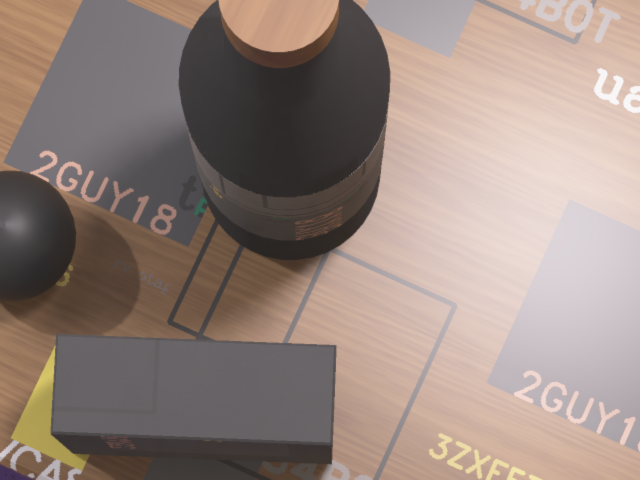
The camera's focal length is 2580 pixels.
Question: Find the depth of the box at x=194, y=398.
Answer: 78.0 cm.

Question: How long would a straight line from the surface at x=284, y=265 to the box at x=194, y=398 be?
Answer: 9.4 cm.

Question: Estimate how far the surface at x=423, y=338 lies from the bottle at x=287, y=120 in the physical scene.
Answer: 17.8 cm.

Question: What's the camera's distance to the surface at x=423, y=338?
Answer: 85.7 cm.

Question: Estimate the distance that separates the surface at x=296, y=230 and the surface at x=385, y=174.
Answer: 7.2 cm.

Question: The bottle at x=287, y=120 is how far from the camera?
Answer: 69.6 cm.

Question: distance from camera to the surface at x=385, y=174?
Answer: 86.6 cm.

Question: Where along the depth axis is the surface at x=284, y=265, counting from the camera?
Answer: 86.1 cm.

